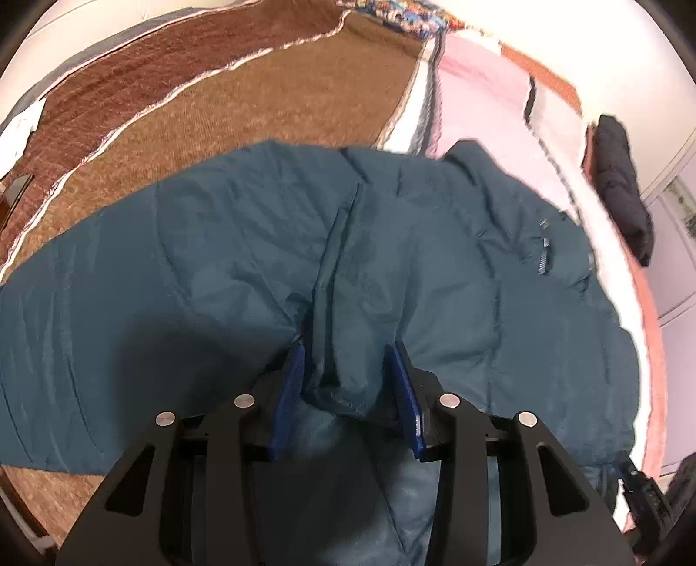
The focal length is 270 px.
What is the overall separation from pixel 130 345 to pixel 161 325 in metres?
0.02

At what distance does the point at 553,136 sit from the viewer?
25.87 inches

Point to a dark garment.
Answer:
[621, 187]

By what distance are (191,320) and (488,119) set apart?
641 millimetres

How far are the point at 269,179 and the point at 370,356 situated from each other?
0.11 metres

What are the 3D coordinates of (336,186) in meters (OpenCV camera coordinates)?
(-0.005, -0.064, 0.165)

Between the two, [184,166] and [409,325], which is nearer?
[409,325]

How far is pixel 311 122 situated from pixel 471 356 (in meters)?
0.26

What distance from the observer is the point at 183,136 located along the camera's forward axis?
0.19 metres

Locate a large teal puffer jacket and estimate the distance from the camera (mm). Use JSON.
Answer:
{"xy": [243, 270], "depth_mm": 114}

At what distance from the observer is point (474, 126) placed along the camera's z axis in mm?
378

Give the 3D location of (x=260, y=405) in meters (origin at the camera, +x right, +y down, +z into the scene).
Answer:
(-0.025, 0.036, 0.073)

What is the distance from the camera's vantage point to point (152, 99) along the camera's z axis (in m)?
0.21

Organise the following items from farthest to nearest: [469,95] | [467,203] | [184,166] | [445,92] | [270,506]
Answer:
[469,95], [445,92], [467,203], [184,166], [270,506]

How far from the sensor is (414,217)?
16.2 cm

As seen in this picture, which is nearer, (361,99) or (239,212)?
(239,212)

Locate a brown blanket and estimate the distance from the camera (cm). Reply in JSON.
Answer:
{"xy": [269, 87], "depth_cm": 26.9}

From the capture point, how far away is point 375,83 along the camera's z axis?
14.09 inches

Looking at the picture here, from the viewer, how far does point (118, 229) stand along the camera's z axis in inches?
4.58

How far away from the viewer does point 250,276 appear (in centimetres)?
11.4
